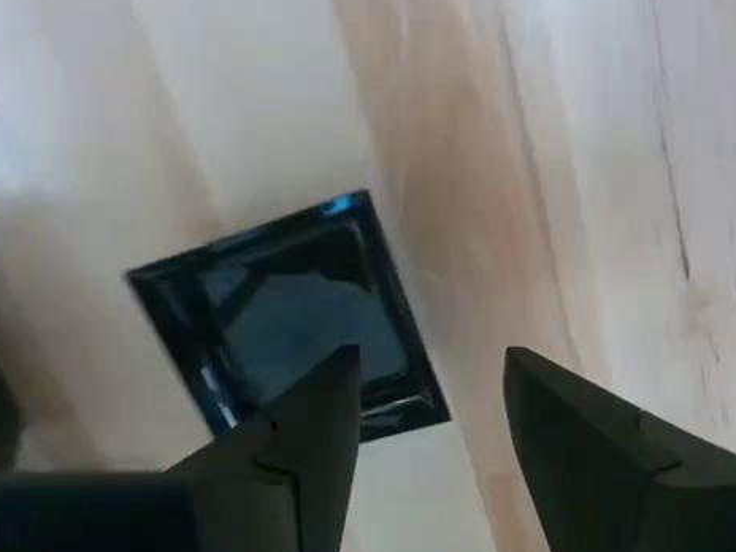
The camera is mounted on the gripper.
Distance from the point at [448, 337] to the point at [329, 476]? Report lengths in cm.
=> 6.8 cm
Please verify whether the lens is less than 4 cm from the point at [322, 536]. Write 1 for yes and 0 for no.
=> 0
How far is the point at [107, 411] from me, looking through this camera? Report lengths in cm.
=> 15.5 cm
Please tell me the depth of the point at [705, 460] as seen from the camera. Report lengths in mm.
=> 59 mm
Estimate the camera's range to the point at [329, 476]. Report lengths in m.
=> 0.075 m
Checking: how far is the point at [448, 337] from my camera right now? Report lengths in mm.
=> 136 mm
